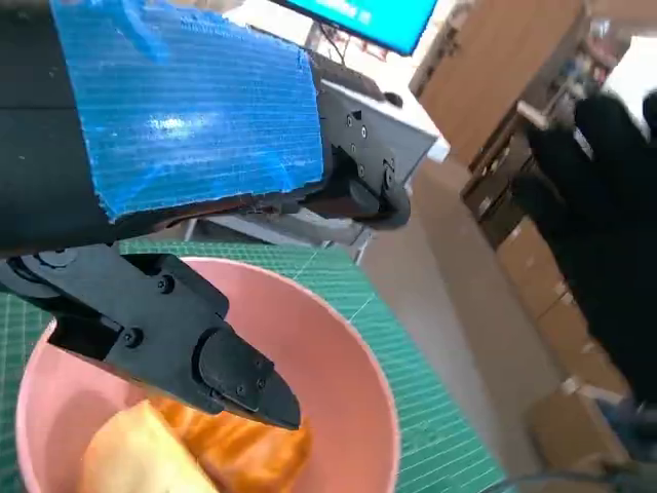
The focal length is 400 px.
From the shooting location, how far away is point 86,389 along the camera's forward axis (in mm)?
202

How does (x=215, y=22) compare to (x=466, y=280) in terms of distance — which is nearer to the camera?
(x=215, y=22)

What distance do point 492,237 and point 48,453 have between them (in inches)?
128.85

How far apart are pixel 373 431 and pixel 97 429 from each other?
0.153 m

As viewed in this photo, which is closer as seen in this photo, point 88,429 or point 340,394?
point 88,429

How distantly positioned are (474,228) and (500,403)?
1829 mm

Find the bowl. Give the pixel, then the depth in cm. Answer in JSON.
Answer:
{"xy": [349, 354], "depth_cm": 29.2}

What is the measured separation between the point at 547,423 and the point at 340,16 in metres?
1.677

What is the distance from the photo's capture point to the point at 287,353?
0.314 meters

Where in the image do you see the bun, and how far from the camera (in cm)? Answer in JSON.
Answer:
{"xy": [134, 456], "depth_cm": 17.5}

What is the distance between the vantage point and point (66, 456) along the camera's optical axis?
0.569 feet

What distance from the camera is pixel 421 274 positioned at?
7.476 ft

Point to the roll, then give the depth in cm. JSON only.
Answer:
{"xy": [247, 452], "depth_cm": 23.5}

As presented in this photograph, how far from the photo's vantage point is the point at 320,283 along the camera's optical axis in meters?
0.482

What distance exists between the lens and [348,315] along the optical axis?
0.459 meters

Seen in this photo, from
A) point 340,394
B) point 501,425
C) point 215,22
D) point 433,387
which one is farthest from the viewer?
point 501,425

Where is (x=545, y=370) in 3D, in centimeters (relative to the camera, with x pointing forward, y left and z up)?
(207.3, -113.4, -62.9)

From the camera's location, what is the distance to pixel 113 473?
16.9cm

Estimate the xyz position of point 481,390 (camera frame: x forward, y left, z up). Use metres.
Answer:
(1.727, -0.668, -0.611)

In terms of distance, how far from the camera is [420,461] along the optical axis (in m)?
0.339
